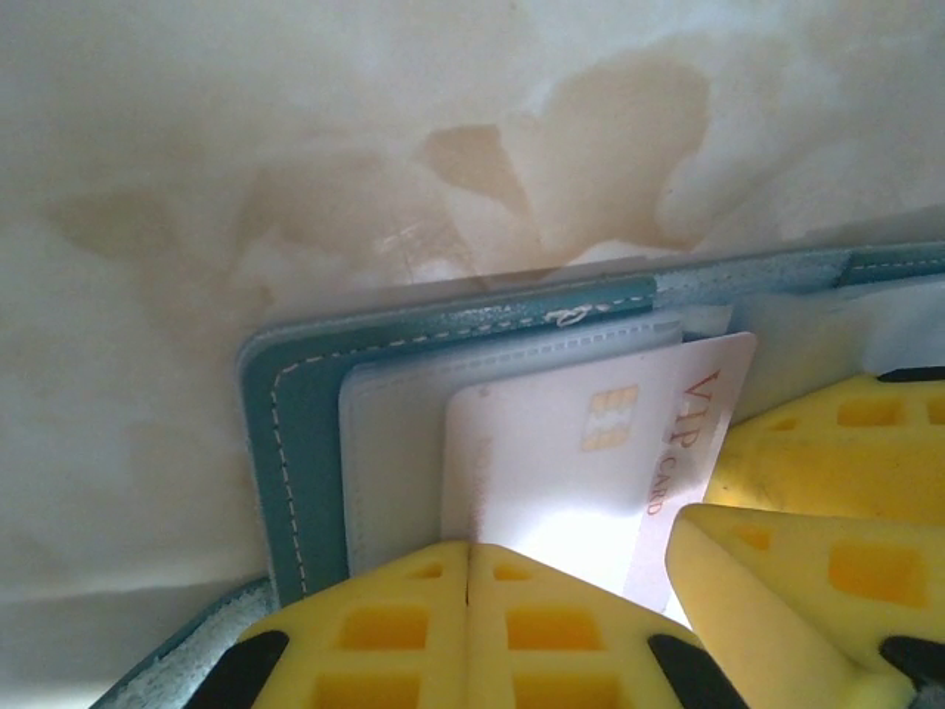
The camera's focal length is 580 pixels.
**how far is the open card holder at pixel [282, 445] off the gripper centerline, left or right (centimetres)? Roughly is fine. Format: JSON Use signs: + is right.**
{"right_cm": -2}

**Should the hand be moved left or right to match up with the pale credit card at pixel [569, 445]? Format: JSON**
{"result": "right"}

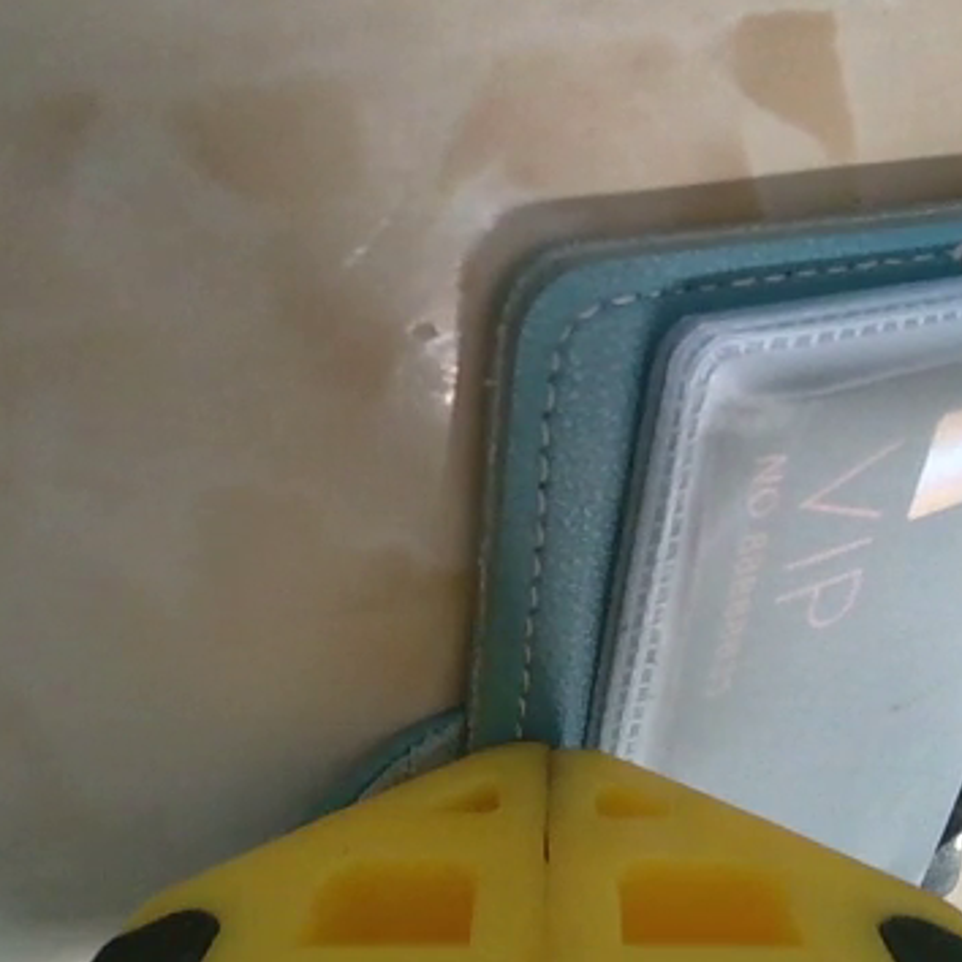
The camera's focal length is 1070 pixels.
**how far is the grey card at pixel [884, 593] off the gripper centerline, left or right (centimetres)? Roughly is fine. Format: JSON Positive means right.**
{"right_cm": 3}

